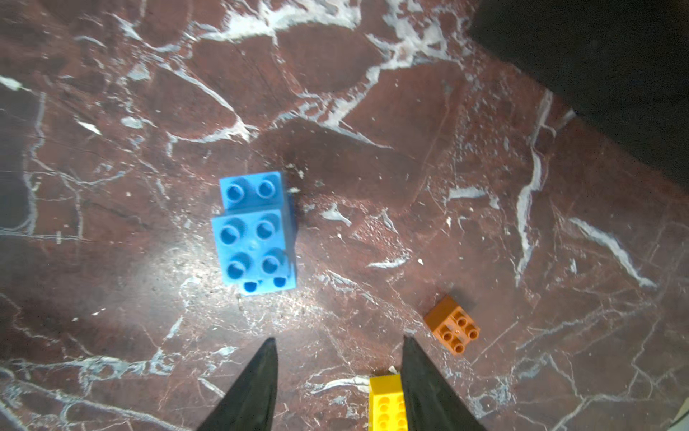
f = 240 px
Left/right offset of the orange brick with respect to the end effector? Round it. Right: 10 cm
